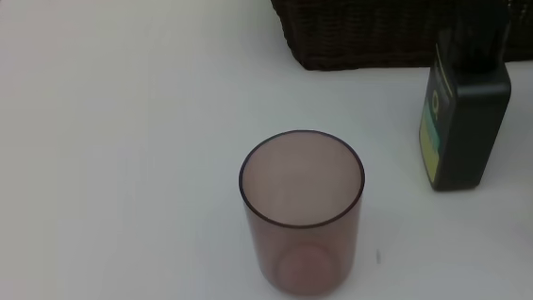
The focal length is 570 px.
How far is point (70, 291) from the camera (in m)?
0.386
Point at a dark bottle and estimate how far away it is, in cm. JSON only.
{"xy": [469, 91], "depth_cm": 35.7}
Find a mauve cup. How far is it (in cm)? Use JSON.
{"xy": [301, 177], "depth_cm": 36.5}
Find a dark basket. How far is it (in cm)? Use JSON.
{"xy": [342, 24], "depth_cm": 47.6}
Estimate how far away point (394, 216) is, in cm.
43.0
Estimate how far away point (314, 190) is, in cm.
36.9
